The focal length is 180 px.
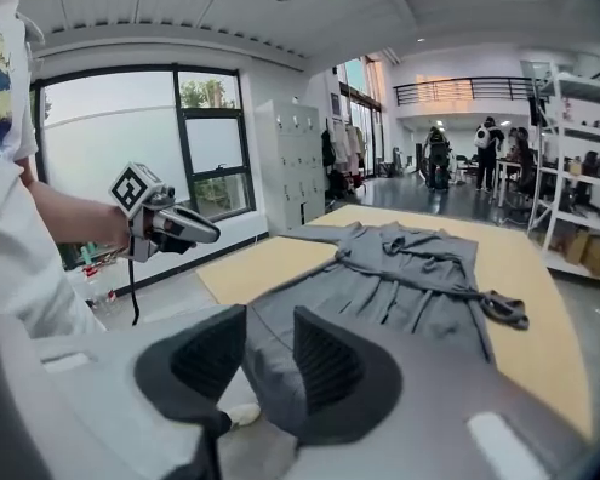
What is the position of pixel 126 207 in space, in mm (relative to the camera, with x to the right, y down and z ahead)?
(-258, -42, 198)

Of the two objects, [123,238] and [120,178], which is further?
[123,238]

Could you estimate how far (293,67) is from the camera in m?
2.248

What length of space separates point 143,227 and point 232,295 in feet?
0.961

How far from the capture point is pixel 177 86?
1456 mm

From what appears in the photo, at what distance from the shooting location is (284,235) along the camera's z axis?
79.9 centimetres

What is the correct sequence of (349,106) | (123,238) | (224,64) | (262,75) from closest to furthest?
1. (123,238)
2. (224,64)
3. (262,75)
4. (349,106)

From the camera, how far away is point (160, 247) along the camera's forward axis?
0.881ft

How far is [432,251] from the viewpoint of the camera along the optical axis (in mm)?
535

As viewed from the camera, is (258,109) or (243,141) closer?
(258,109)

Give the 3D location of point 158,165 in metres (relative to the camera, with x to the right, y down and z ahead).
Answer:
(-1.665, -0.863, 1.653)

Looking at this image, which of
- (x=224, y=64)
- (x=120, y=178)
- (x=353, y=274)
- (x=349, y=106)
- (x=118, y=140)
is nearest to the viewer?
(x=120, y=178)

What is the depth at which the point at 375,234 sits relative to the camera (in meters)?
0.718

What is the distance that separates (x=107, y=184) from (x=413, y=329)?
262.4 cm

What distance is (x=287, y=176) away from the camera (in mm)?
2249

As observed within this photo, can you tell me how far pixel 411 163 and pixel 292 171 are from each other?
6.954 meters

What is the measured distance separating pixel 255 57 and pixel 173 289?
3.252m

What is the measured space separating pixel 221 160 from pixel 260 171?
57.9cm

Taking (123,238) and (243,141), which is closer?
(123,238)

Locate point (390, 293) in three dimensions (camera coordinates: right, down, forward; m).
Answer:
(0.210, 0.125, 0.408)

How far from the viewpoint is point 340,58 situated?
2116 mm

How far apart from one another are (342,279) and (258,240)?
233.1cm

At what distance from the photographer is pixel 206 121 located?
1917mm
